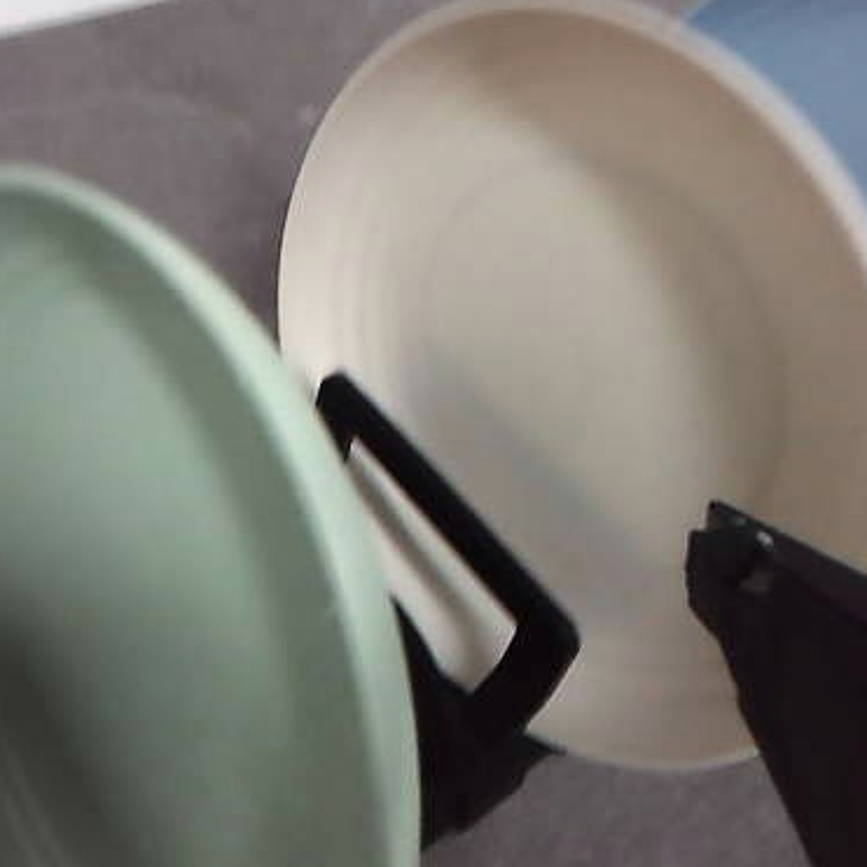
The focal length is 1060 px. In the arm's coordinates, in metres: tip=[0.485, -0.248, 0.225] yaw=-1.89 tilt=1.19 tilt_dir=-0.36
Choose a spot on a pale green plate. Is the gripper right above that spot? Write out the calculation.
Pale green plate: at (181, 711)
Spot straight below the gripper: (301, 812)
Error right in the image ≈ -0.024 m
Error up in the image ≈ 0.028 m
Image right, in the arm's axes = (cos(yaw), sin(yaw)) = (cos(-1.89), sin(-1.89)) = (-0.314, -0.949)
Image up, in the arm's axes = (-sin(yaw), cos(yaw)) = (0.949, -0.314)
Move = error right × image right + error up × image up = -0.024 × (-0.314, -0.949) + 0.028 × (0.949, -0.314) = (0.034, 0.014) m
Goal = tip + move = (0.485, -0.248) + (0.034, 0.014) = (0.519, -0.234) m
Distance to move = √(0.034² + 0.014²) = 0.037 m
Lined up (within 0.02 m)? 0.037 ≥ 0.02, so no
